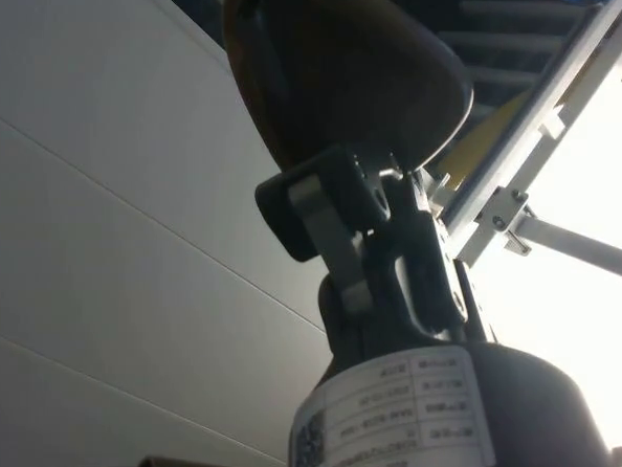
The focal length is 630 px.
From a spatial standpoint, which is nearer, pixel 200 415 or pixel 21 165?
pixel 21 165

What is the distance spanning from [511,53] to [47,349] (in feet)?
12.362

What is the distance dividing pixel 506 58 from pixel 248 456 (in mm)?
3461

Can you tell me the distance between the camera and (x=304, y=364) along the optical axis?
1883 mm

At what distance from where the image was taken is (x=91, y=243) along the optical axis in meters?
1.463

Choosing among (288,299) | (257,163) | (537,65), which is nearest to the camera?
(257,163)

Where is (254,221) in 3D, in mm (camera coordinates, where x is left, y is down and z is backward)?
(143, -31, -1616)

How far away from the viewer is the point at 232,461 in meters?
1.887

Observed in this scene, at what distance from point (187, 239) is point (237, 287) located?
0.203 meters

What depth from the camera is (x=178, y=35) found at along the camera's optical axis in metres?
1.335

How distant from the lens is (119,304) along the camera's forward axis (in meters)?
1.548

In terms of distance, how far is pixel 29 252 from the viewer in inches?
55.73

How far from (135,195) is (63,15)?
1.329ft

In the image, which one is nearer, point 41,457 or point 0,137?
point 0,137

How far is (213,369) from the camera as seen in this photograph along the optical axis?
5.691 ft

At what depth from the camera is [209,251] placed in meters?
1.597

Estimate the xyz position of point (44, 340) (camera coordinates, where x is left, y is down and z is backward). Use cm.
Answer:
(62.7, 25.3, -149.9)
